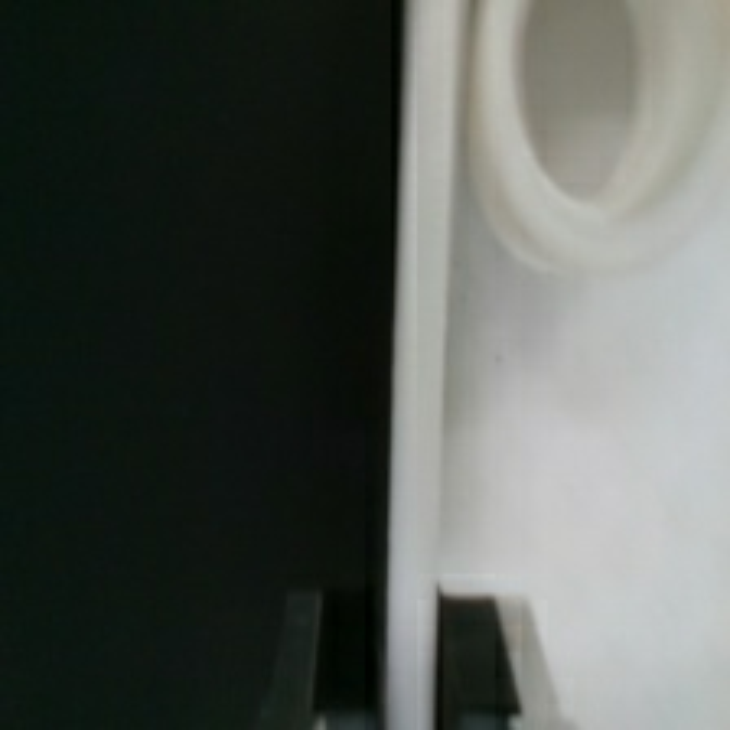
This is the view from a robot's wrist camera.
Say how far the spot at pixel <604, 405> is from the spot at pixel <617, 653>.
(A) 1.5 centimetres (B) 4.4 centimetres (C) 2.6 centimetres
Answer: C
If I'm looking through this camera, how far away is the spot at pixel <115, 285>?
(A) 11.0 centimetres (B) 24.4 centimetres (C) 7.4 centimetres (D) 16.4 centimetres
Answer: A
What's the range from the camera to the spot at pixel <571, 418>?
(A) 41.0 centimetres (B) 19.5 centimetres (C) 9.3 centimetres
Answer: C
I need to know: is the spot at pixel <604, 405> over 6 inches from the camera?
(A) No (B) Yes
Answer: A
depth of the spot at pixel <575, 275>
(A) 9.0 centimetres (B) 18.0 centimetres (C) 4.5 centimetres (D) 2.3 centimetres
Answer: A
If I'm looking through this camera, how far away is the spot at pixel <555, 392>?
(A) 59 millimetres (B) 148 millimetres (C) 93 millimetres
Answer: C
